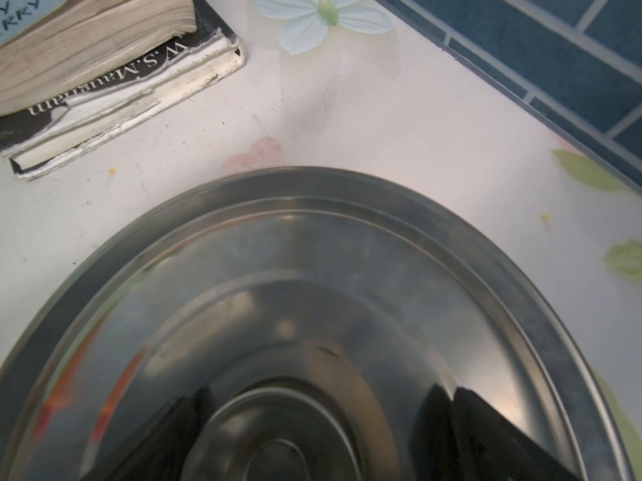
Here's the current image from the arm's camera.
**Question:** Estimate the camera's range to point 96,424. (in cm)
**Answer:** 10.0cm, roughly.

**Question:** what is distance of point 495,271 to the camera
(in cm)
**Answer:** 12.5cm or so.

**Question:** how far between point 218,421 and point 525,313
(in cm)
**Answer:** 12.7cm or so.

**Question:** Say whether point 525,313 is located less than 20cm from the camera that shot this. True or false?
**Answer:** True.

